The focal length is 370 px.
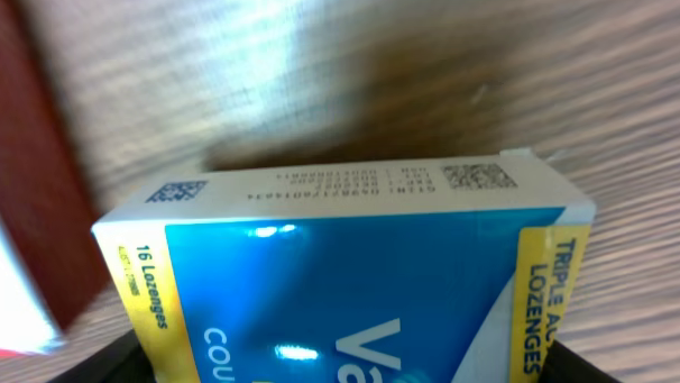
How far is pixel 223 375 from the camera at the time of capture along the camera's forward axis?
0.070m

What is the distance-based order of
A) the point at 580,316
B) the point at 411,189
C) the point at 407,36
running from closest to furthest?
the point at 411,189
the point at 407,36
the point at 580,316

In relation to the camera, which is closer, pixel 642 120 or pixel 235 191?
pixel 235 191

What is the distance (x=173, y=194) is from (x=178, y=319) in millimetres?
22

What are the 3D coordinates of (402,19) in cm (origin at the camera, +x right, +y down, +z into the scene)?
(1.4, -3.9, 8.3)

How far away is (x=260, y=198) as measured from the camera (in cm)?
6.3

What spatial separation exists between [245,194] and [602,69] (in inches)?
3.42

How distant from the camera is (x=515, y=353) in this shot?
64 mm

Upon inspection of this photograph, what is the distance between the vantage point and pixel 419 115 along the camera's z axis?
9.1 centimetres

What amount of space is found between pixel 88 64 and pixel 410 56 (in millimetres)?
79

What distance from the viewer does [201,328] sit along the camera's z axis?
0.065 meters

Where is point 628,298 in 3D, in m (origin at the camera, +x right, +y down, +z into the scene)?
(0.089, 0.033, 0.112)

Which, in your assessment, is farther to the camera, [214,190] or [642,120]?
[642,120]

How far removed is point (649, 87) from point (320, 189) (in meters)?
0.085

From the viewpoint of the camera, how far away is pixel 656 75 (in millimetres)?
86

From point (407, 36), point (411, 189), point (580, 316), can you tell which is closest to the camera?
point (411, 189)

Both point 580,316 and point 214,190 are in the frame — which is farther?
point 580,316

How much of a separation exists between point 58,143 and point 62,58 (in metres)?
0.022

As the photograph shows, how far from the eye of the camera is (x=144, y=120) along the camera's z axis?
93mm

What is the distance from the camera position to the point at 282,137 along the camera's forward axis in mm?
94

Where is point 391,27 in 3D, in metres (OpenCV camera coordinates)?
(0.012, -0.038, 0.083)

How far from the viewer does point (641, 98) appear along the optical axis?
0.088 m

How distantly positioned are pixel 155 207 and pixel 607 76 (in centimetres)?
10.3
